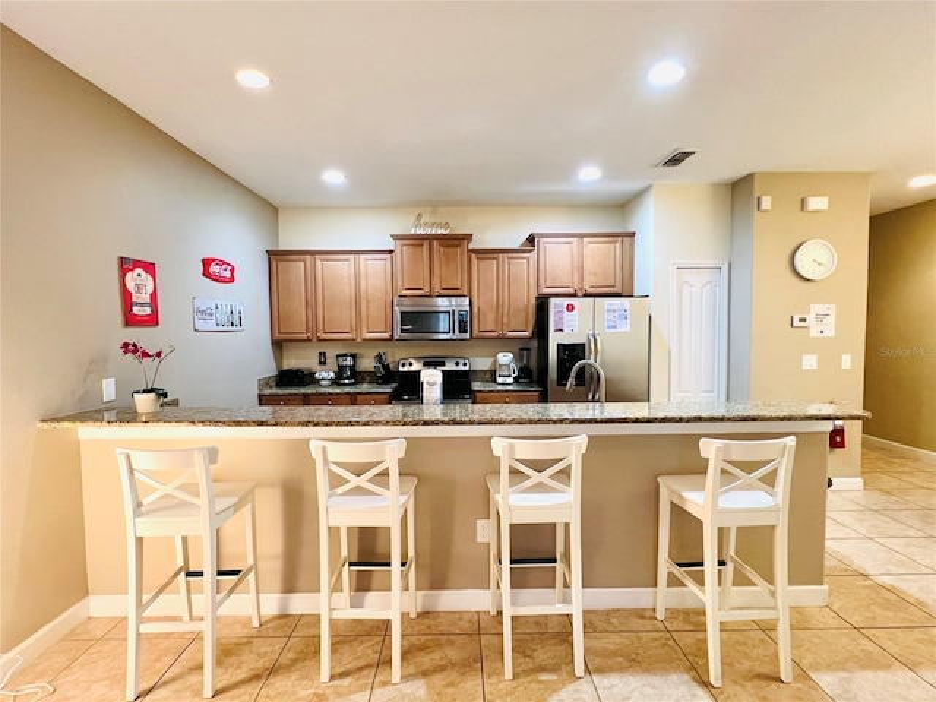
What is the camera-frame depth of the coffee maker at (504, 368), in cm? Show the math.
Edge pixels: (506, 351), (506, 385)
True span across the line of sight ≈ 34.0 cm
Span in pixels = 385 - 351 = 34 px
Focal length ≈ 450 px
Depth = focal length · true span / span in pixels = 450 · 34.0 / 34 = 450.0 cm
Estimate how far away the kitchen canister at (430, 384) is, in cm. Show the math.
Edge pixels: (431, 367), (431, 405)
True span across the line of sight ≈ 27.8 cm
Span in pixels = 405 - 367 = 38 px
Depth = focal length · true span / span in pixels = 450 · 27.8 / 38 = 329.2 cm
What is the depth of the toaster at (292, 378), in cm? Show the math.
Edge pixels: (276, 377), (313, 377)
True span across the line of sight ≈ 38.3 cm
Span in pixels = 313 - 276 = 37 px
Depth = focal length · true span / span in pixels = 450 · 38.3 / 37 = 465.8 cm
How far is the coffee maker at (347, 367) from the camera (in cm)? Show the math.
Edge pixels: (346, 352), (346, 384)
True span across the line of sight ≈ 33.7 cm
Span in pixels = 384 - 352 = 32 px
Depth = focal length · true span / span in pixels = 450 · 33.7 / 32 = 473.9 cm
